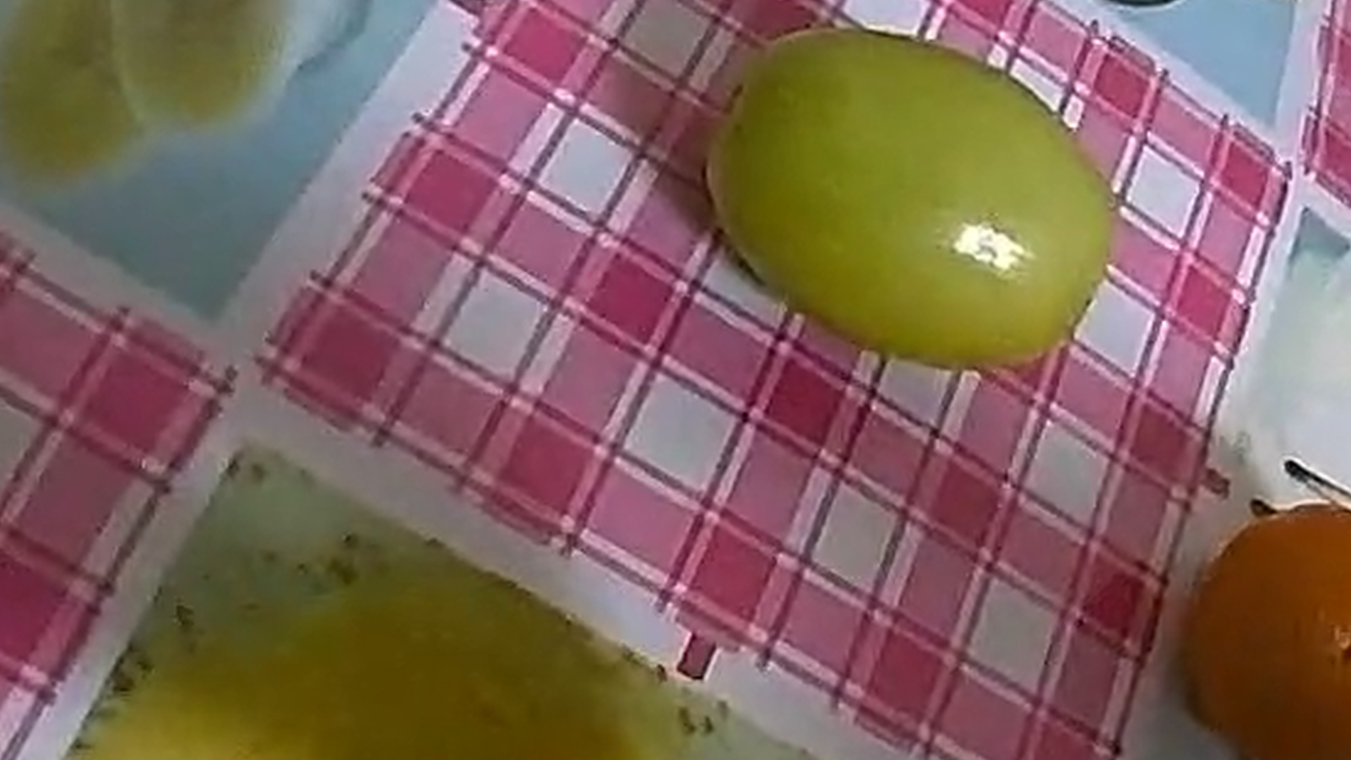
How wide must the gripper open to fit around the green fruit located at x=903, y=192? About 0.049 meters across.
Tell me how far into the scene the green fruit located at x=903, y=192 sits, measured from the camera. Somewhere near 0.166 meters.
